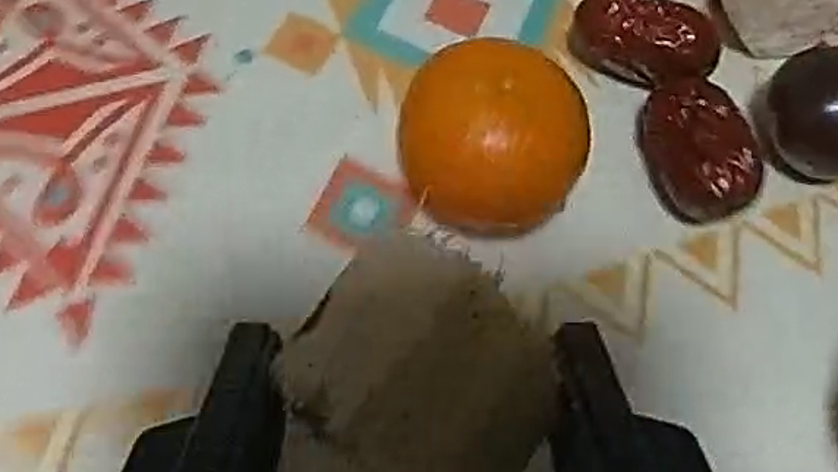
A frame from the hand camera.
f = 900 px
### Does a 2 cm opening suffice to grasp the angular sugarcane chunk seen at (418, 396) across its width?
no

